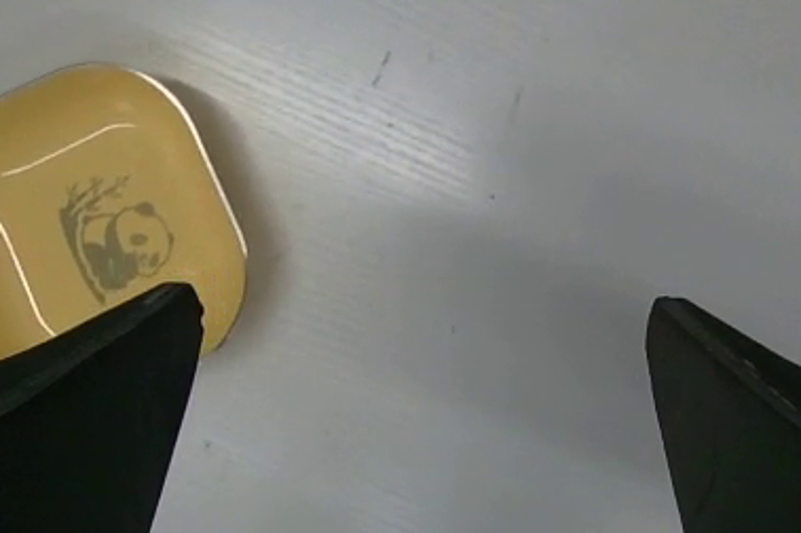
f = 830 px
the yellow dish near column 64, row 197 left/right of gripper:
left
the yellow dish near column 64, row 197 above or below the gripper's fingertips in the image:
above
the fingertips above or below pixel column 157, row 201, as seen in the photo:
below
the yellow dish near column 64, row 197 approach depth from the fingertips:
173 millimetres
